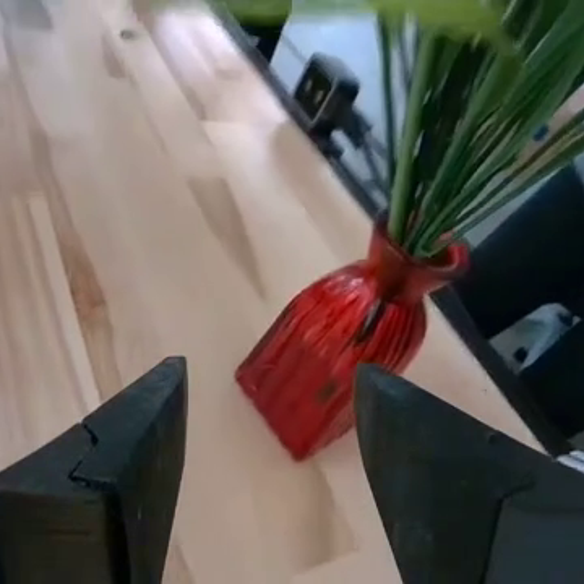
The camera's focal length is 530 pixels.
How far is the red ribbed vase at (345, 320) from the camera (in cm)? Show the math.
True size ≈ 5.0 cm
Edge pixels: (308, 286), (401, 372)
Apparent size = √((401 − 308)² + (372 − 286)²) = 127 px
Distance = focal length × true size ÷ apparent size = 530 × 5.0 ÷ 127 = 20.9 cm
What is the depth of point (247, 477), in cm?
21.9
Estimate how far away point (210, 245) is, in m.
0.310
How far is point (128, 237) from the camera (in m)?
0.295
